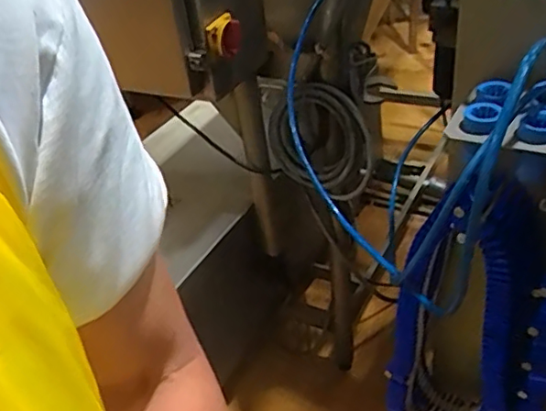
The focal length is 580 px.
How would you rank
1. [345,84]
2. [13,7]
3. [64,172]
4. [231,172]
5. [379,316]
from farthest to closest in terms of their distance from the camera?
[379,316], [231,172], [345,84], [64,172], [13,7]

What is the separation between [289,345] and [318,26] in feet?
3.02

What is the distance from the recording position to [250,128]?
120.3 centimetres

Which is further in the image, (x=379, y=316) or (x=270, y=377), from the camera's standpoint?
(x=379, y=316)

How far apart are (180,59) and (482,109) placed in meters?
0.55

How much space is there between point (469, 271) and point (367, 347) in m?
1.17

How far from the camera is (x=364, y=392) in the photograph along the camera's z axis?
1.59 m

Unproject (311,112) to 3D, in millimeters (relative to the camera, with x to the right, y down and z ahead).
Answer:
(75, -184, 1140)

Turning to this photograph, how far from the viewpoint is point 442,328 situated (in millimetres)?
863

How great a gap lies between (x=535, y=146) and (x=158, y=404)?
0.38 m

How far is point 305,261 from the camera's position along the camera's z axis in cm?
172.7

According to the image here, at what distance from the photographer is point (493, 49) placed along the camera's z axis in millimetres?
561

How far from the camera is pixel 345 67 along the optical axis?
3.756 feet

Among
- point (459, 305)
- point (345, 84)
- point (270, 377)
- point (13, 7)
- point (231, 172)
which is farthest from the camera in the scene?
point (270, 377)

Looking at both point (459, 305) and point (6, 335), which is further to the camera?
point (459, 305)

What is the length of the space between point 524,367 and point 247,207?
72.0 cm

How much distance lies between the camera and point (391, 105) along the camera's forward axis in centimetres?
264.6

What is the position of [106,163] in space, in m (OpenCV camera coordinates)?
(-0.071, -0.018, 0.245)

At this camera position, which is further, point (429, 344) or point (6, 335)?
point (429, 344)

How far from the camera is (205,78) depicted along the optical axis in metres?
1.00

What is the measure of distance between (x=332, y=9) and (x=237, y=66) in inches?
8.31

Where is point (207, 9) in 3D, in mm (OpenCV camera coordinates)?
(-107, -320, 944)

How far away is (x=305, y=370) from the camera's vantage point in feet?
5.28
